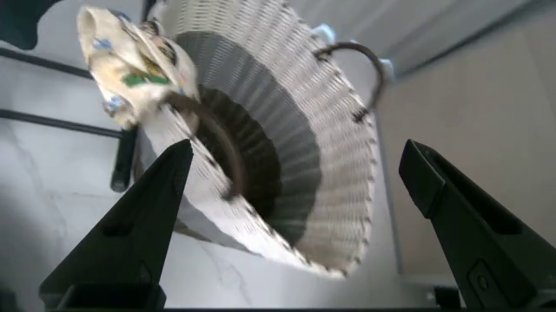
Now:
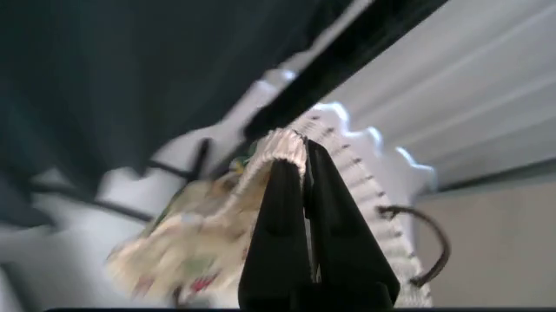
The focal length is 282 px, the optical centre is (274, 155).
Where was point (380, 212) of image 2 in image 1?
[317, 57]
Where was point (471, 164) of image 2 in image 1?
[422, 45]
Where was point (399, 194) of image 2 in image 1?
[357, 88]
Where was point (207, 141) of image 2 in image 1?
hidden
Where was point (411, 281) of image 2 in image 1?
[355, 117]
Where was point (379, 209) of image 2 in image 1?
[316, 54]
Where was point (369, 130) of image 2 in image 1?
[319, 24]
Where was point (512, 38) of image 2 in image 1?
out of view
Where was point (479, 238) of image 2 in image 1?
[432, 109]
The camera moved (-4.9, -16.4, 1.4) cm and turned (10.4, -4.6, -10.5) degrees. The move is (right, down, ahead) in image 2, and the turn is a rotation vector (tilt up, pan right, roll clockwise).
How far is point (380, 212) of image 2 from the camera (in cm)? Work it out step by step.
Same point in image 1: (317, 57)
Lens distortion: small
Without the rotation = (317, 57) rotated by (-10.4, 4.6, 10.5) degrees = (350, 121)
Shift in y = 121 - 212 = -91 px
Pixels from centre = 121 - 155 = -34 px
Depth = (focal length × move down - pixels from centre × move ahead) / shift = (282 × (-16.4) - (-34) × 1.4) / (-91) = (-4624.8 - (-47.6)) / (-91) = -4577.2 / (-91) = 50.3 cm
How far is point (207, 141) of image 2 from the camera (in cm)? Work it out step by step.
Same point in image 1: hidden, so can't triangulate
Estimated depth ≈ 82.8 cm
